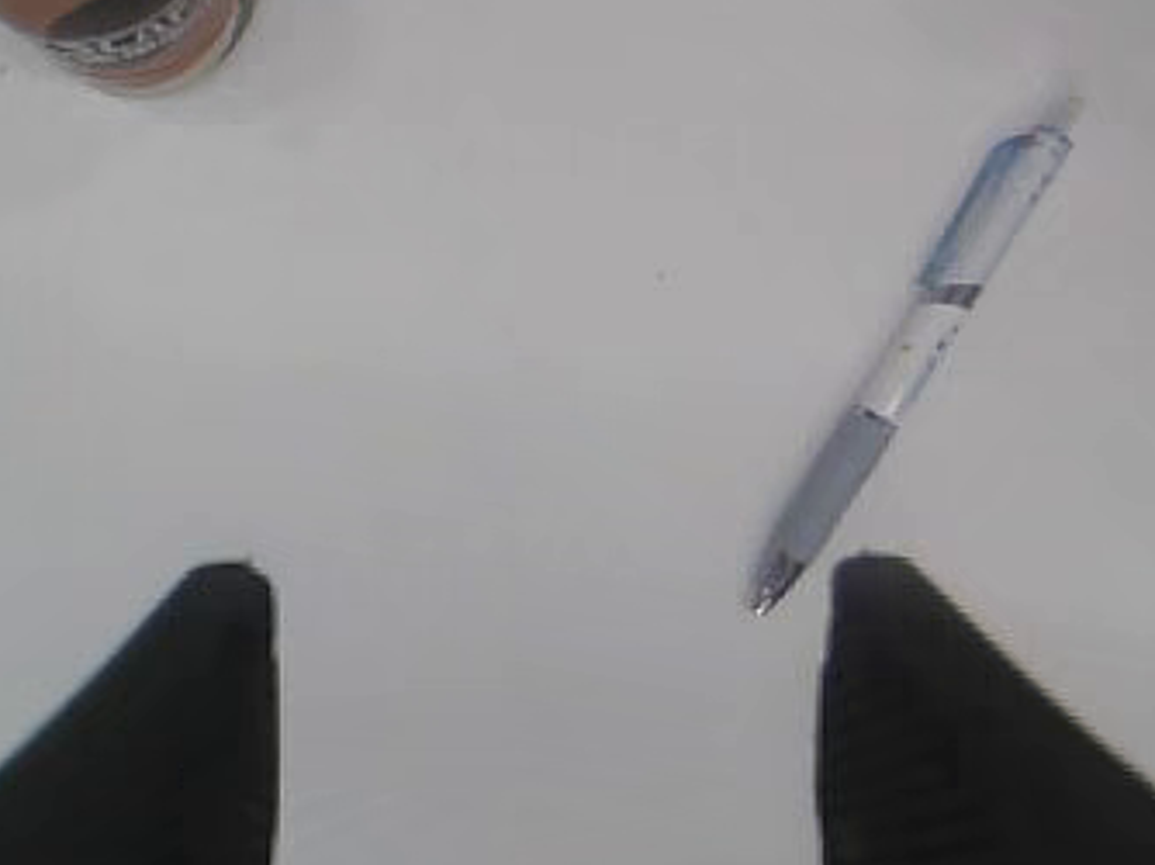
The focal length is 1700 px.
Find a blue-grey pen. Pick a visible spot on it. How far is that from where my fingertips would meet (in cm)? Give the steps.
Where the fingertips would meet: at (551, 684), depth ≈ 12.0 cm
Blue-grey pen: at (1025, 160), depth ≈ 41.8 cm
Ahead = object depth − fingertip depth = 41.8 − 12.0 = 29.8 cm
Right of the fingertips ≈ 12.2 cm
Down from the fingertips ≈ -5.0 cm
Distance = √(ahead² + right² + down²) = √(29.8² + 12.2² + (-5.0)²) = 32.6 cm
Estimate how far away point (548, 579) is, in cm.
41.8
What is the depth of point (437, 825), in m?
0.412
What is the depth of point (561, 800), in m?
0.412
